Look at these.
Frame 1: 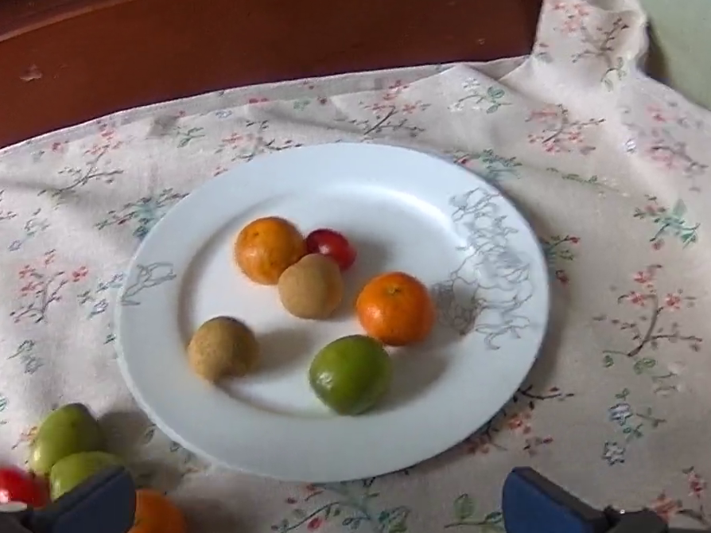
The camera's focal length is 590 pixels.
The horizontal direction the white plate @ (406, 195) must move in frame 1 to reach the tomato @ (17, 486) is left.
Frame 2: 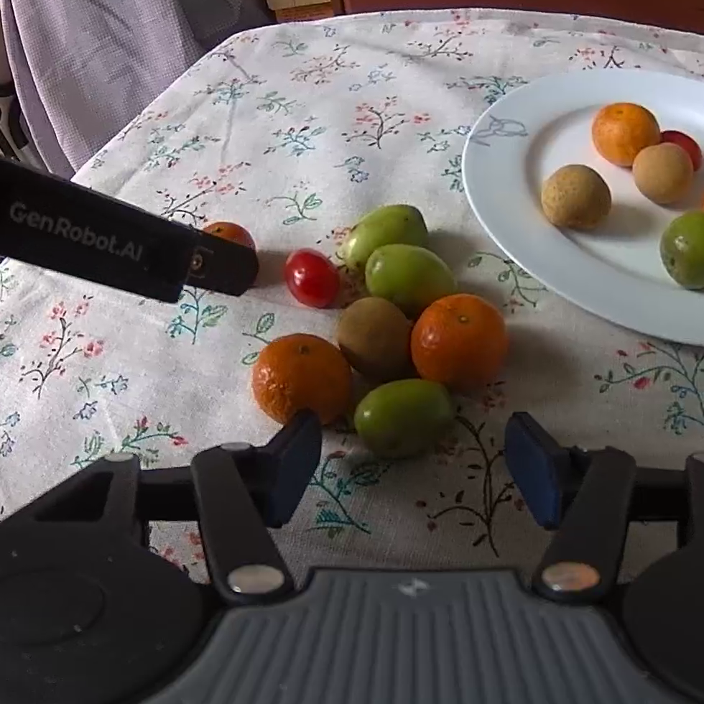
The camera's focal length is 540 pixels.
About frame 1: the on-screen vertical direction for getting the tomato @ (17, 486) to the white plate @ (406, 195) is up
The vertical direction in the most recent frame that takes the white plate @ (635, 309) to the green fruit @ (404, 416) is down.
